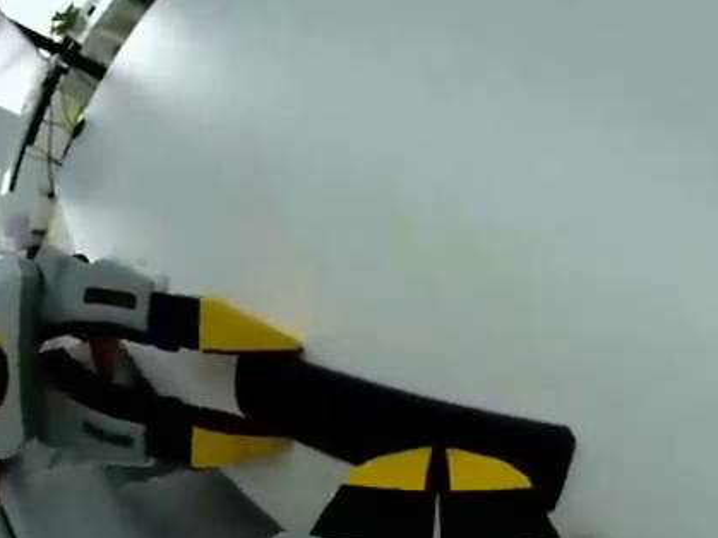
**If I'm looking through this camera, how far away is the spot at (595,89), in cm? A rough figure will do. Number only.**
12

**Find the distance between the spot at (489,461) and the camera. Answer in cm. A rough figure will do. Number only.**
9

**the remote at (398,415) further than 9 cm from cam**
yep

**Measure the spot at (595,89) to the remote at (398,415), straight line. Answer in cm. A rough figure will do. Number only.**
16

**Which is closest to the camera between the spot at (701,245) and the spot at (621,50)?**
spot at (701,245)

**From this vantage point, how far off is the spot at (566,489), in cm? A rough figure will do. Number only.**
11

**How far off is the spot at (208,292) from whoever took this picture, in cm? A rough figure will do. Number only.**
21

